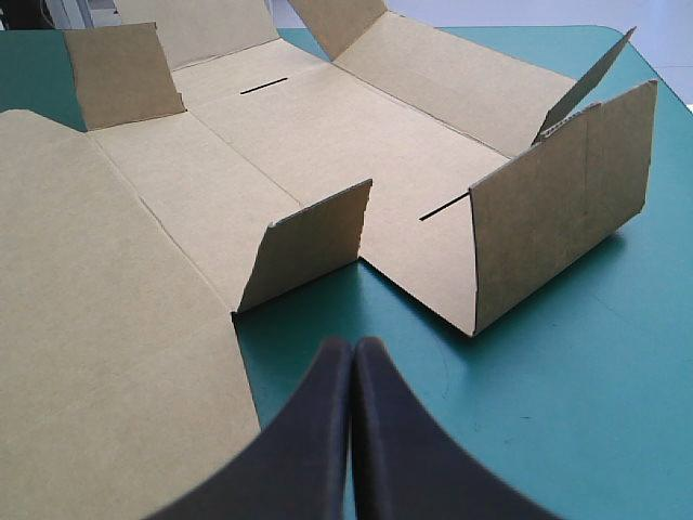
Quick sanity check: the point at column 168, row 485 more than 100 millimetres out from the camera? Yep.
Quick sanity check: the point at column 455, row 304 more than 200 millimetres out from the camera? Yep.
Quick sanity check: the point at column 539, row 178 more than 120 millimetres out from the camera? Yep.
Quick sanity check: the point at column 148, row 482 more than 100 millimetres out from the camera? Yep.
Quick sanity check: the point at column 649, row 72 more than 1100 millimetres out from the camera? Nope.
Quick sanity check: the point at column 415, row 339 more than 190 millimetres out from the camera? Yep.
